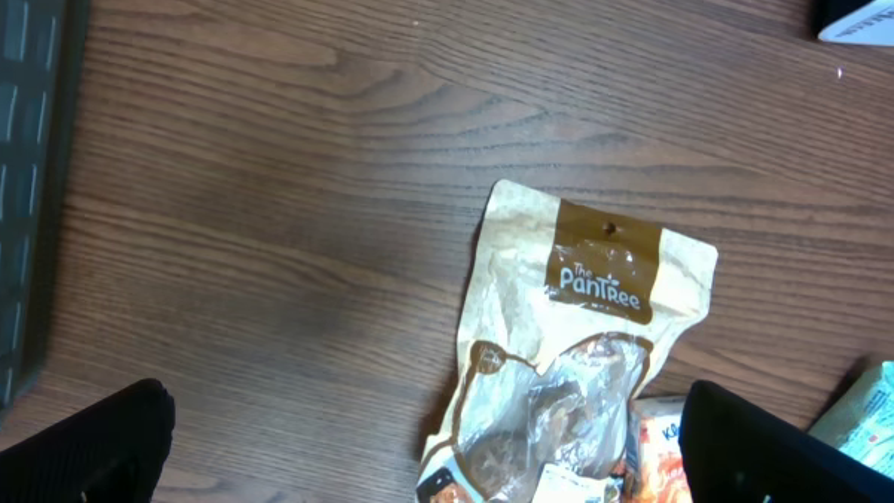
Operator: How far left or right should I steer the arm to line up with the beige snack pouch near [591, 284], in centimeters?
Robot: Probably 10.2 cm to the right.
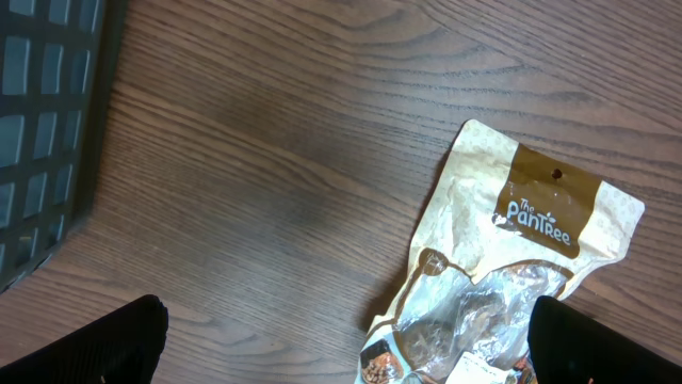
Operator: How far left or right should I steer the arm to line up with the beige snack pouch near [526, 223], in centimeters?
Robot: Probably 13.0 cm to the right.
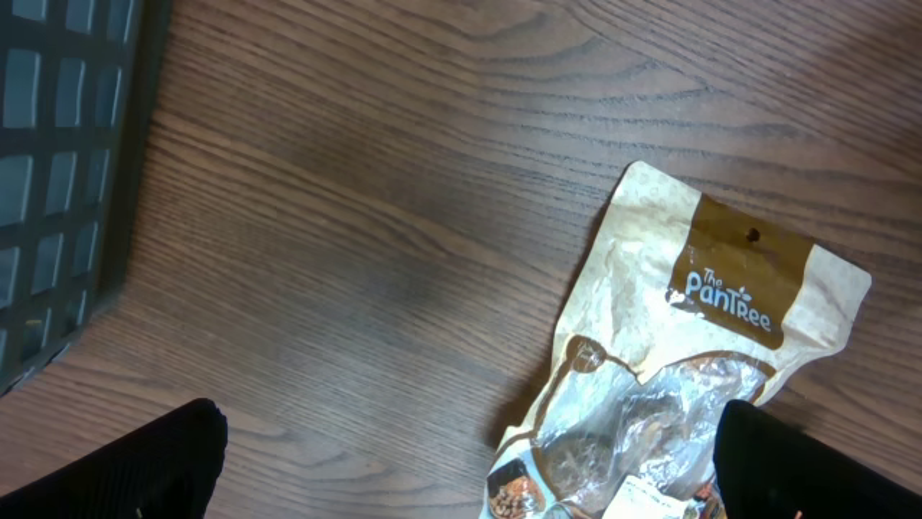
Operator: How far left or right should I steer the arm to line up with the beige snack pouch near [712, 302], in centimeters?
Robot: Probably 13.0 cm to the right.
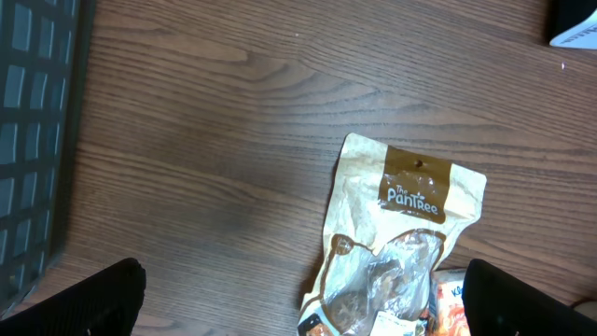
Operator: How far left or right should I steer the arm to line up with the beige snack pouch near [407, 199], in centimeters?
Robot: Probably 10.4 cm to the right.
